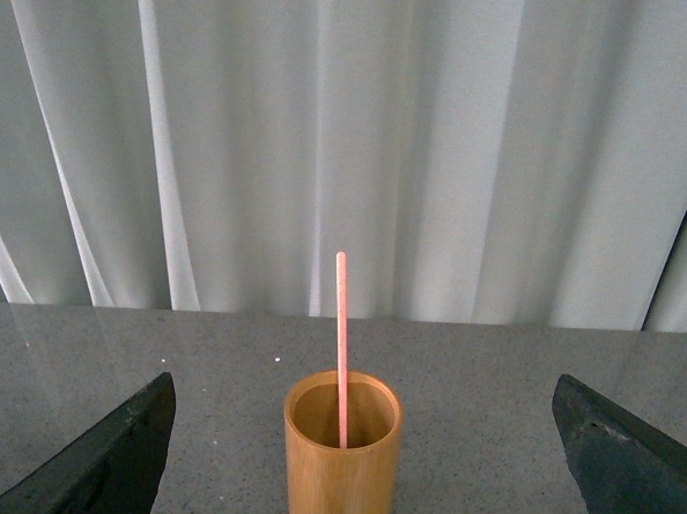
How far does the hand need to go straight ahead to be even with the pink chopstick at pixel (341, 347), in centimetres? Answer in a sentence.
Along the tool axis, the pink chopstick at pixel (341, 347) sits beyond the tool tip by 19.7 cm.

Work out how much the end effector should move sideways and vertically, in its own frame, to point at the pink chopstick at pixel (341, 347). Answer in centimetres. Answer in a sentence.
To line the gripper up with the pink chopstick at pixel (341, 347) in its own frame, it should move 0.9 cm to the right and 14.3 cm down.

